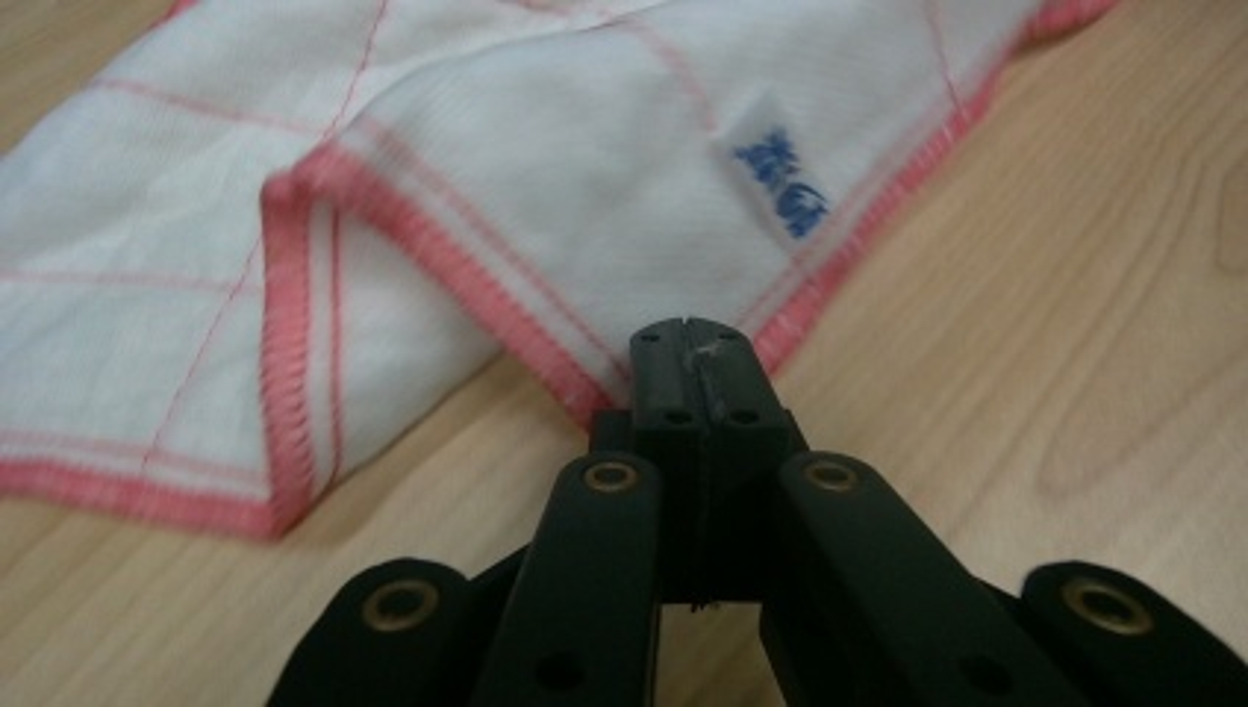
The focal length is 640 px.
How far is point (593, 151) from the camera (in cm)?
11.2
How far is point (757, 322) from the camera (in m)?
0.104
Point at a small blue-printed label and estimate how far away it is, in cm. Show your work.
Location: (796, 201)
Edge pixels: (744, 117), (811, 235)
Apparent span = √((811 - 744)² + (235 - 117)²) = 136 px
Real span ≈ 2.5 cm
Distance = focal length · real span / apparent span = 640 · 2.5 / 136 = 11.8 cm
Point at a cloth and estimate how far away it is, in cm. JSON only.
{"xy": [351, 192], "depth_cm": 10.0}
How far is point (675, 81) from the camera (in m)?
0.119
